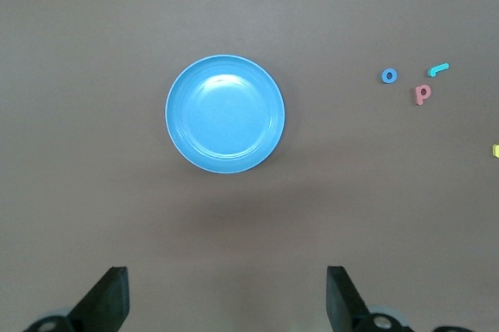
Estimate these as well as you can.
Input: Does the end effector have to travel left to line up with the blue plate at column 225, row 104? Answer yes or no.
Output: yes
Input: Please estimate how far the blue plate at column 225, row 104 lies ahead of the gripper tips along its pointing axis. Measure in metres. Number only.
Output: 0.416
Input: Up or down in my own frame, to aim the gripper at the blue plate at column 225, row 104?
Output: up
